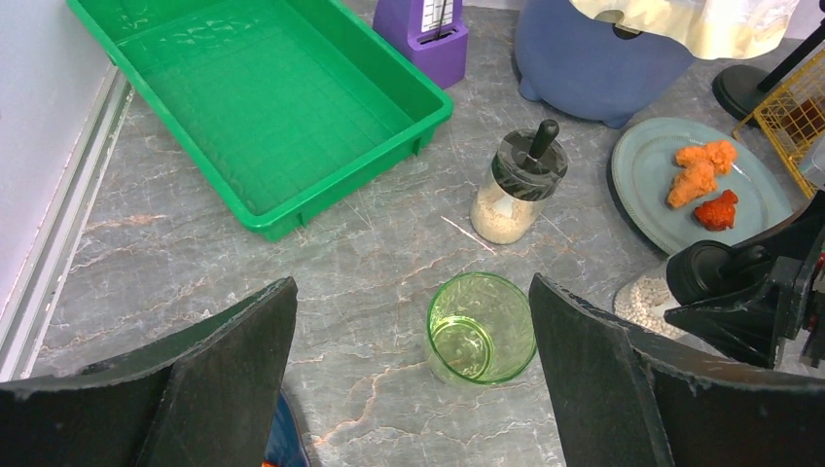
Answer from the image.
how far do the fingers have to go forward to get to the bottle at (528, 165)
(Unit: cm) 19
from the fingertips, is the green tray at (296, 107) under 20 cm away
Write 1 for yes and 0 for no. 0
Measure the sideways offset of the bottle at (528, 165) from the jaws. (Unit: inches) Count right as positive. 4
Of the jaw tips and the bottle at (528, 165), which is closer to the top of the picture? the bottle at (528, 165)
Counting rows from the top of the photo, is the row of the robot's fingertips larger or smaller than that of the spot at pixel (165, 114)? larger
